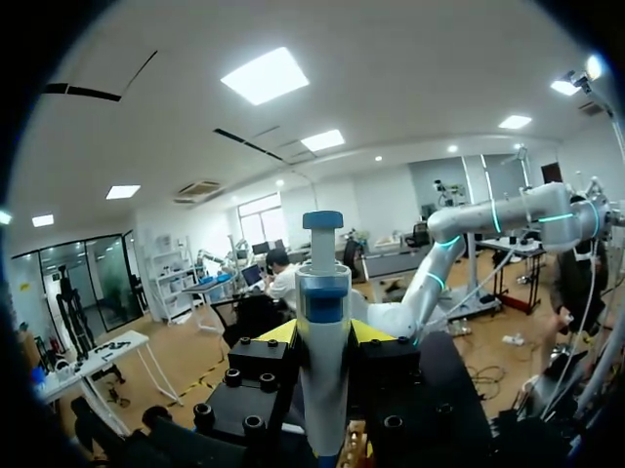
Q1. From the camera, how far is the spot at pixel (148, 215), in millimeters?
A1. About 3477 mm.

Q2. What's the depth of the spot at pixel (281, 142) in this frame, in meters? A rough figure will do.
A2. The camera is 2.81 m from the spot at pixel (281, 142).

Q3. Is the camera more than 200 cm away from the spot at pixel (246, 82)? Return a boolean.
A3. False

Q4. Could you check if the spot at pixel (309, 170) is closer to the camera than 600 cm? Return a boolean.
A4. True

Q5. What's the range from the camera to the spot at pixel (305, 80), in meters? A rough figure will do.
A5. Roughly 1.40 m.

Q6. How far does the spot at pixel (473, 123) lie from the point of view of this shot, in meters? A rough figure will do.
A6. The camera is 2.46 m from the spot at pixel (473, 123).

